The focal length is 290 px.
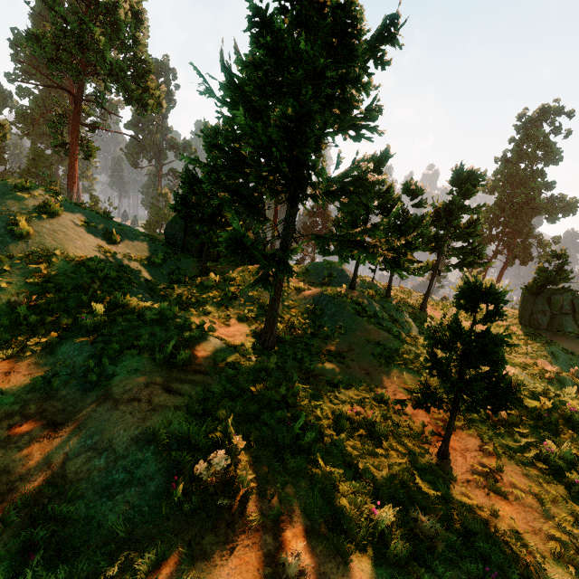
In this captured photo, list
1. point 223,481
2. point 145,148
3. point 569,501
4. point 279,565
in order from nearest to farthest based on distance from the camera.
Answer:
1. point 279,565
2. point 223,481
3. point 569,501
4. point 145,148

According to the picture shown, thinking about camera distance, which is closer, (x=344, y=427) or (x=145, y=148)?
(x=344, y=427)

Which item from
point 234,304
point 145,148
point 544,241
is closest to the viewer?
point 234,304

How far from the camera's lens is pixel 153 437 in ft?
13.5

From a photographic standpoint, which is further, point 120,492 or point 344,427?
point 344,427

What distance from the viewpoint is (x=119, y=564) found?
3.08 m

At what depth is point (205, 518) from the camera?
3.44 m

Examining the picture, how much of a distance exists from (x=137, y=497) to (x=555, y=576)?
17.9 ft

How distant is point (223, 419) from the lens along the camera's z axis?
4465 millimetres

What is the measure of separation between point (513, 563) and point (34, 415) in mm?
7351

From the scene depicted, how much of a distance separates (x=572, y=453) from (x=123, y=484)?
7.53m

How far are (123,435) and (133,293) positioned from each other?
491 centimetres

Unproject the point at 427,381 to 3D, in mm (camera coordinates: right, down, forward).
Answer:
(3014, 2006, 6324)

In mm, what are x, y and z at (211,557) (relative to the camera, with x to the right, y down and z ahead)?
(-858, 2941, 3174)

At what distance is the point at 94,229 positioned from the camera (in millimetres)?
11109

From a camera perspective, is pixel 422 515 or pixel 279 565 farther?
pixel 422 515

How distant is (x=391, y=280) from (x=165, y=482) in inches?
555

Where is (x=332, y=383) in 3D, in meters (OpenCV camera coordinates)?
(1.16, 2.53, 7.84)

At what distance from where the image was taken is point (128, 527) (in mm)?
3344

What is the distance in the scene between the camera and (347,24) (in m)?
5.09

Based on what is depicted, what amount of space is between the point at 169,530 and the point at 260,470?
1.27 metres

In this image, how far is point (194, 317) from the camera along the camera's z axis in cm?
1017

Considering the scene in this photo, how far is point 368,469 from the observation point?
197 inches
